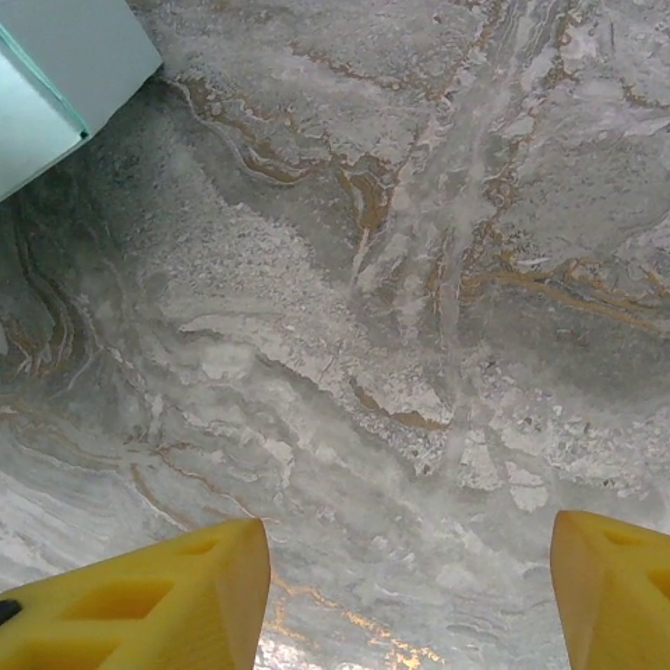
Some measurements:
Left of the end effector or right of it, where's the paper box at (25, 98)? left
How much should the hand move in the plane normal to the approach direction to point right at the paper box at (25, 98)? 11.5 cm left and 6.7 cm up
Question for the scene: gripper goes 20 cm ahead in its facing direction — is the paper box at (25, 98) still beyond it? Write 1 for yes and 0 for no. 0
